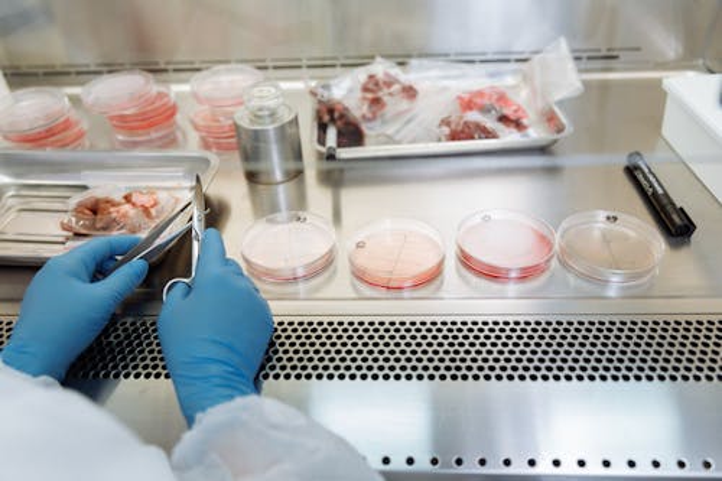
Input: Determine the physical width of the blue latex glove near (214, 332).
Options: 4 cm | 9 cm | 1 cm | 2 cm
Output: 9 cm
Input: Length of the raw meat sample near (117, 213)?
Options: 47 cm | 5 cm | 23 cm | 11 cm
Output: 11 cm
Input: Need to know how long the stainless steel tray near (454, 146) is before moving on.
Options: 98 cm | 50 cm | 26 cm | 13 cm
Output: 26 cm
Input: What is the depth value of the blue latex glove near (214, 332)?
Options: 96 cm | 47 cm | 67 cm
Output: 67 cm
Input: Which measures more along its longest side: the clear plastic wrap near (451, 103) or the clear petri dish lid near (610, 246)?
Options: the clear petri dish lid | the clear plastic wrap
Output: the clear plastic wrap
Input: Need the closer of the clear plastic wrap near (451, 103) and the clear petri dish lid near (610, 246) to the camera.
Options: the clear petri dish lid | the clear plastic wrap
Output: the clear petri dish lid
